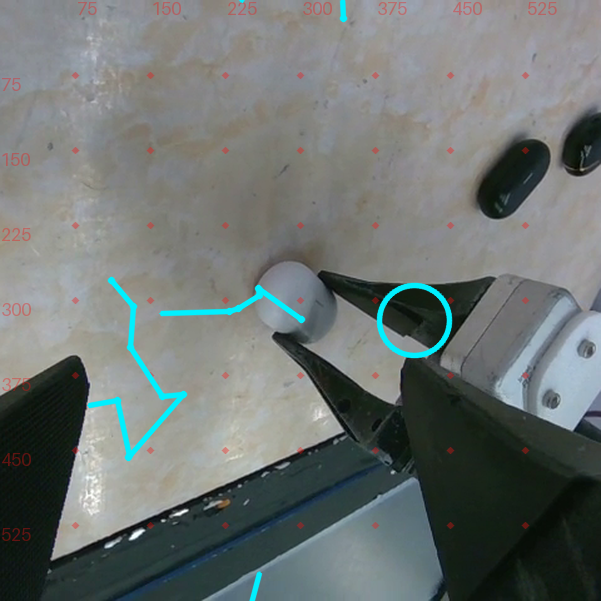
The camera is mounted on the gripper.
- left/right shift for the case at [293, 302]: 0.028 meters to the right
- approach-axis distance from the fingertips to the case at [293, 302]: 0.118 meters
